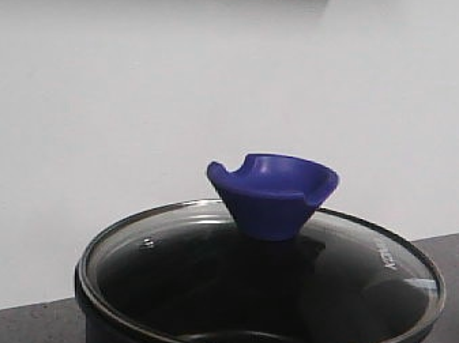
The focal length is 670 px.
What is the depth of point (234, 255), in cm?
32.5
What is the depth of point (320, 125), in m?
0.631
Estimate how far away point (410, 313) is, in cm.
28.6
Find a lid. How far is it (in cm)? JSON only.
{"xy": [210, 291], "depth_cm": 29.7}
